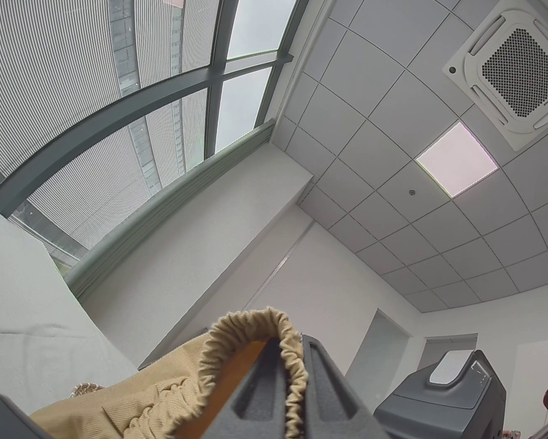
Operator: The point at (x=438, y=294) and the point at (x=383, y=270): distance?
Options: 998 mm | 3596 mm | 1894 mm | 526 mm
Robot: 998 mm
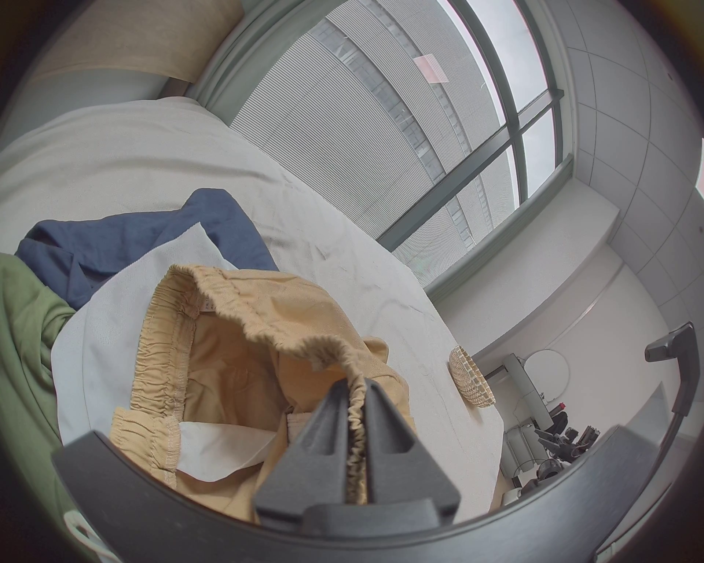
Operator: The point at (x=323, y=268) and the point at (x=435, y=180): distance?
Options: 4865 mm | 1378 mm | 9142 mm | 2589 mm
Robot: 1378 mm
